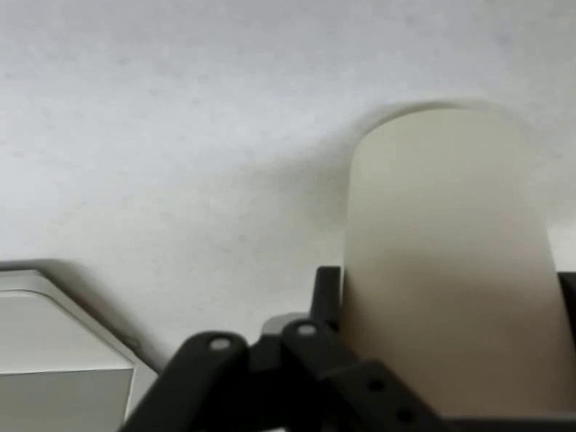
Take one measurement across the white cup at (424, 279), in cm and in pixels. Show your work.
Actual size ≈ 5.5 cm
Endpoints: (345, 296), (551, 254)
Size in the image = √((551 − 345)² + (296 − 254)²) = 210 px
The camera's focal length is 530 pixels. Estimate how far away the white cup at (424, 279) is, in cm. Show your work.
Distance = focal length × actual size ÷ size in the image = 530 × 5.5 ÷ 210 = 13.9 cm
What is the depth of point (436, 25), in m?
0.14
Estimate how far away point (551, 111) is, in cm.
17.3
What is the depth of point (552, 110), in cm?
17.3
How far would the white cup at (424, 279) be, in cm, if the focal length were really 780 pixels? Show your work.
Distance = focal length × actual size ÷ size in the image = 780 × 5.5 ÷ 210 = 20.4 cm
